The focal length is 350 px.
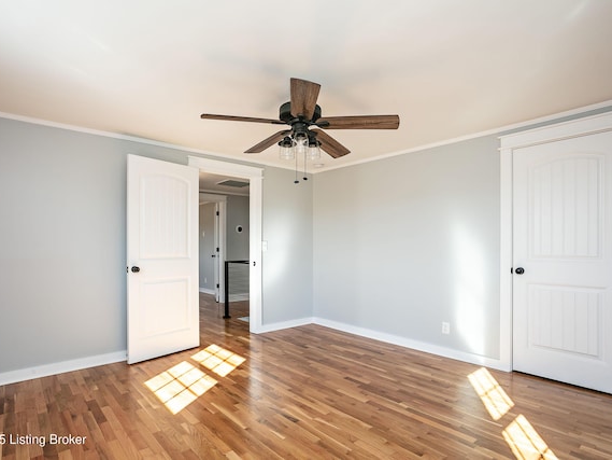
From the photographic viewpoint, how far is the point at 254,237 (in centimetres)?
482

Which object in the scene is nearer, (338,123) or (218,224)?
(338,123)

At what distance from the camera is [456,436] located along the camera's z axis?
2.21 m

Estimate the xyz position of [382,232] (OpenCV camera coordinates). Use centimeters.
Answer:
(96, 3, 443)

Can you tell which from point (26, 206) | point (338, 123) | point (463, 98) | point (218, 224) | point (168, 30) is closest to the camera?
point (168, 30)

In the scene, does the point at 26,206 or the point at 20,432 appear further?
the point at 26,206

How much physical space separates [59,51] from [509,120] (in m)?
3.45

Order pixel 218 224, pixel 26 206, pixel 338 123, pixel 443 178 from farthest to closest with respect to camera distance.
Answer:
1. pixel 218 224
2. pixel 443 178
3. pixel 26 206
4. pixel 338 123

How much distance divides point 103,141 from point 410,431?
3754 mm

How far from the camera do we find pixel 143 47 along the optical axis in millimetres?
2041

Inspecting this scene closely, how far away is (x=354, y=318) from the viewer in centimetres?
477

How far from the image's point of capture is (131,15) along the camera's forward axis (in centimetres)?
177

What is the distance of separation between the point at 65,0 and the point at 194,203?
256cm

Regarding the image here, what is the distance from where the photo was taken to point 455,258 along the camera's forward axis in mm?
3739

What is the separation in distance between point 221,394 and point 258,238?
233cm

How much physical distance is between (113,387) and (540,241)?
393 cm

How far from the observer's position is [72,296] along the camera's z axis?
134 inches

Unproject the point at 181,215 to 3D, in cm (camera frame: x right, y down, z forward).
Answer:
(-139, -16, 398)

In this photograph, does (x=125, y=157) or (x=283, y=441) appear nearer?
(x=283, y=441)

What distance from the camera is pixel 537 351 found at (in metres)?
3.17

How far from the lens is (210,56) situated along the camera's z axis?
6.98ft

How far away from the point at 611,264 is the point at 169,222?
409 centimetres

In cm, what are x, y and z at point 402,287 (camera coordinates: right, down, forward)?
(116, 68, 421)
